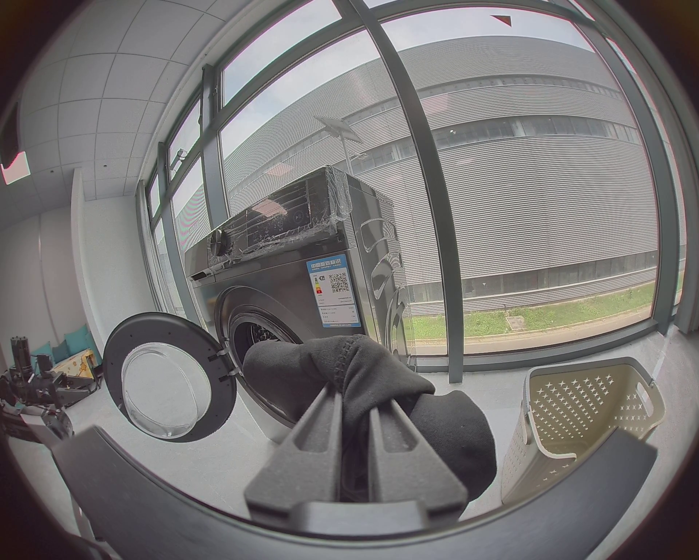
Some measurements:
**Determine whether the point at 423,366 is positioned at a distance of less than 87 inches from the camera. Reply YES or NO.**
YES.

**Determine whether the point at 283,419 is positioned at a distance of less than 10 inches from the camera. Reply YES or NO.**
NO.

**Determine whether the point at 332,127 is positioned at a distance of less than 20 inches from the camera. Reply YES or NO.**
NO.

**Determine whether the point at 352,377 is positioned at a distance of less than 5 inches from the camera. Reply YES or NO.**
YES.

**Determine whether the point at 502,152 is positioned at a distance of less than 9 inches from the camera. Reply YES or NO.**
NO.

